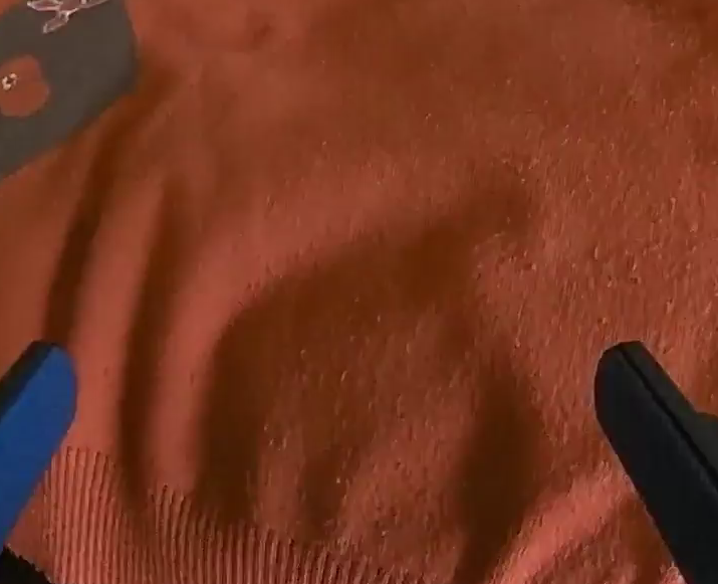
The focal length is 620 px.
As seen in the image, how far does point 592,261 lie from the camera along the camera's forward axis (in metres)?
0.180

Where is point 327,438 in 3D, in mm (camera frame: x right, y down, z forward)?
(-9, 44, 180)

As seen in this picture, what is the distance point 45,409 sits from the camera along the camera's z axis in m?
0.096

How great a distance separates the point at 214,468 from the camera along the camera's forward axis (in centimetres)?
19.1

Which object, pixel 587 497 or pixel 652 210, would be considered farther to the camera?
pixel 652 210

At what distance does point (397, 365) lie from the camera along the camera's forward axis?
0.183 meters

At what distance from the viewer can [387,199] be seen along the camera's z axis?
207 mm

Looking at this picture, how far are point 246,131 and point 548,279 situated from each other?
0.128 m

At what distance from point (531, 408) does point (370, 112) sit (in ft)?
0.422

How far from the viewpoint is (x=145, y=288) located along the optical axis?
21.7 cm

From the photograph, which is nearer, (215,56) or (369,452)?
(369,452)

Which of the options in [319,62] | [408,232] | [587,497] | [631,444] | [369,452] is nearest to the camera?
[631,444]

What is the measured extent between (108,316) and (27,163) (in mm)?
104

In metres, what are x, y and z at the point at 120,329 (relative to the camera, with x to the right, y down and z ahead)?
(-0.087, 0.016, 0.216)

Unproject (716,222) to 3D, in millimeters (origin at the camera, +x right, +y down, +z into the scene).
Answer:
(114, -17, 174)

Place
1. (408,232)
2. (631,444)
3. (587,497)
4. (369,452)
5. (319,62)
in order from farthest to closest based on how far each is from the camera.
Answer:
(319,62) > (408,232) > (369,452) > (587,497) > (631,444)

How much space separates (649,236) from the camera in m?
0.178

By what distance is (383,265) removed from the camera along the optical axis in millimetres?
197

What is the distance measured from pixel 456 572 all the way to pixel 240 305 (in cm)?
10.9

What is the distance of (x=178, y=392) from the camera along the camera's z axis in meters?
0.203

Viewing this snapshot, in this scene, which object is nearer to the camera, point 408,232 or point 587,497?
point 587,497

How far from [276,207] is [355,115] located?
0.165 ft

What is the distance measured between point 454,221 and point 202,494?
12.0cm
